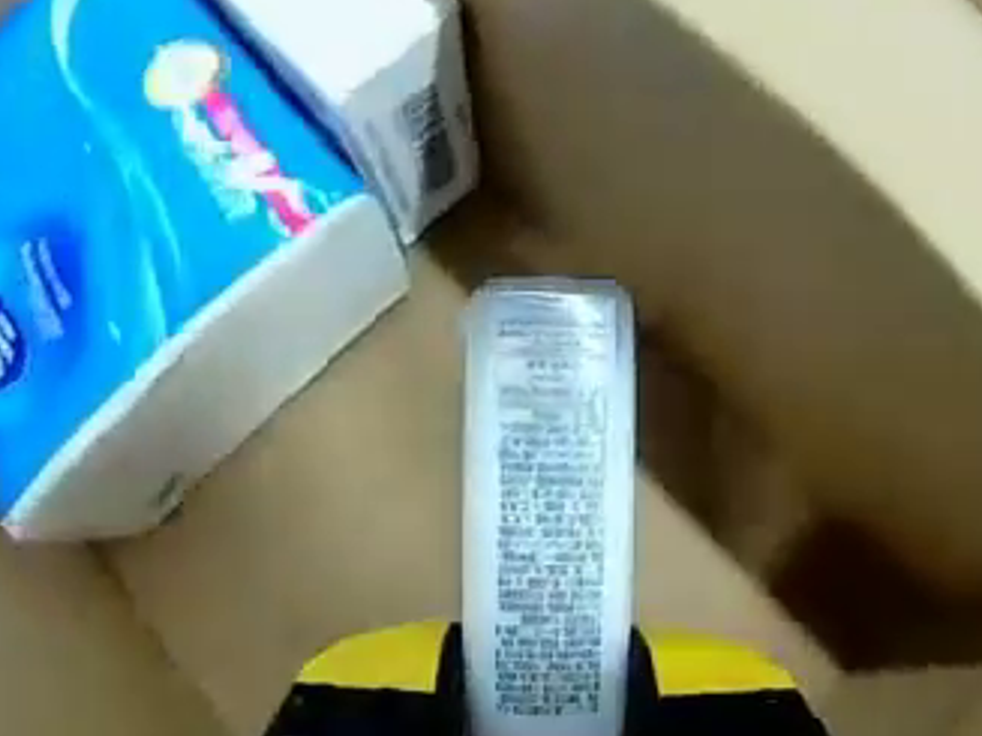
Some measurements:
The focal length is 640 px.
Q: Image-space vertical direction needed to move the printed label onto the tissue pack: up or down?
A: Up.
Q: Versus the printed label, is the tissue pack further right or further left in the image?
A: Left.
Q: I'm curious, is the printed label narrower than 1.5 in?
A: Yep.
